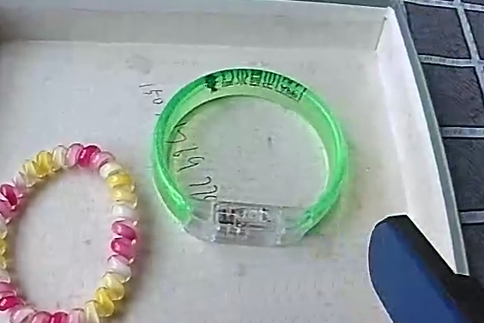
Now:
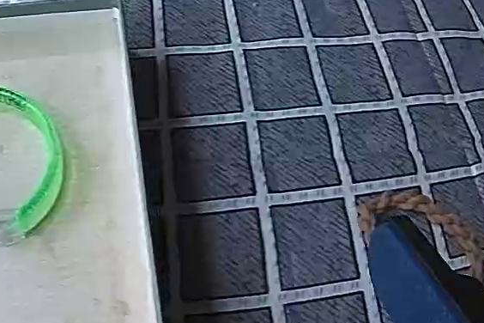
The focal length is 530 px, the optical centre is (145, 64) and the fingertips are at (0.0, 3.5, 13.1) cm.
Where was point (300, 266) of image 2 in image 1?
out of view
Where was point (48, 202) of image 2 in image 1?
[329, 203]
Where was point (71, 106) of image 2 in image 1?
[338, 102]
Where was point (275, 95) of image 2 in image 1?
out of view
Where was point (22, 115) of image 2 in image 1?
[291, 106]
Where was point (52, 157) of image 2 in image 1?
[340, 156]
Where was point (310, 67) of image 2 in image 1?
out of view
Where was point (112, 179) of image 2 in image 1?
[389, 184]
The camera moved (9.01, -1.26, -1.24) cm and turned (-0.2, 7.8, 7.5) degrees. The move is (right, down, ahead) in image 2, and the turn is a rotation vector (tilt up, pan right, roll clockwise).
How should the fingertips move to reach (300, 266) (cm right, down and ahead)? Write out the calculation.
Match in image 1: out of view, so can't triangulate
Estimated depth: about 19.7 cm
Right of the camera: about 6.3 cm
Down from the camera: about 8.1 cm
From the fingertips = (right, down, depth) - fingertips = (6.3, 8.1, 19.7) - (0.0, 3.5, 13.1) = (6.3, 4.6, 6.6) cm
Between the fingers? no
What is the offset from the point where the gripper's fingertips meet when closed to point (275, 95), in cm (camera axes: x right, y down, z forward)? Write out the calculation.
Match in image 1: out of view, so can't triangulate
Estimated depth: about 25.1 cm
Right of the camera = (x - centre x) * depth / focal length = (275 - 145) * 25.1 / 530 = 6.2 cm
Down from the camera = (y - centre y) * depth / focal length = (95 - 64) * 25.1 / 530 = 1.5 cm
From the fingertips = (right, down, depth) - fingertips = (6.2, 1.5, 25.1) - (0.0, 3.5, 13.1) = (6.2, -2.0, 12.0) cm
Between the fingers? no
